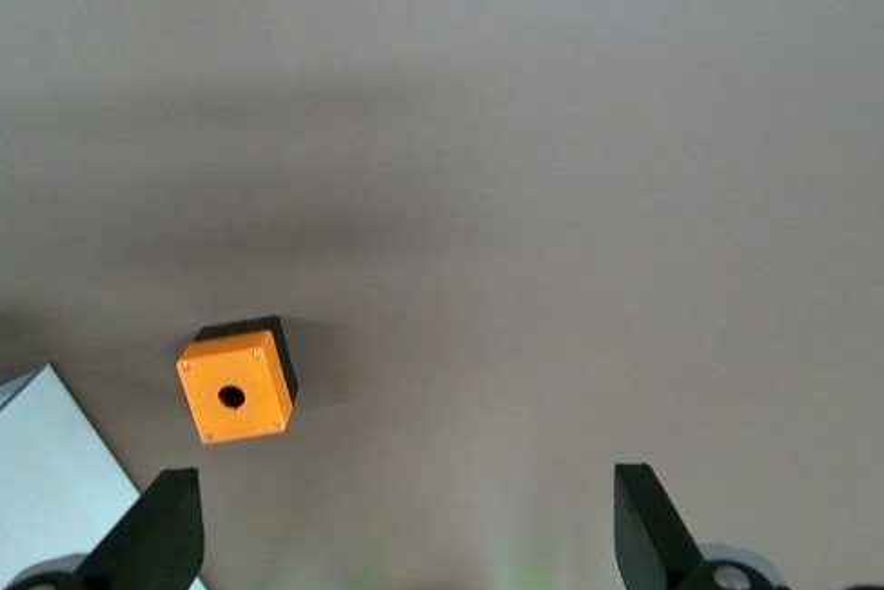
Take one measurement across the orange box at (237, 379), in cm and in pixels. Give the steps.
Actual size ~ 9.9 cm
Endpoints: (223, 323), (252, 435)
Size in pixels = sqrt((252 - 223)**2 + (435 - 323)**2) = 116 px
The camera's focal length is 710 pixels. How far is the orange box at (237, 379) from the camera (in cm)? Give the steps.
Depth = focal length * actual size / size in pixels = 710 * 9.9 / 116 = 60.6 cm
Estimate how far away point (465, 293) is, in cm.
61.3
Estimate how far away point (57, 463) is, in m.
0.570
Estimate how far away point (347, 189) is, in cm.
58.2
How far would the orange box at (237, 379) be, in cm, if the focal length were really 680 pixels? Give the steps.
Depth = focal length * actual size / size in pixels = 680 * 9.9 / 116 = 58.0 cm
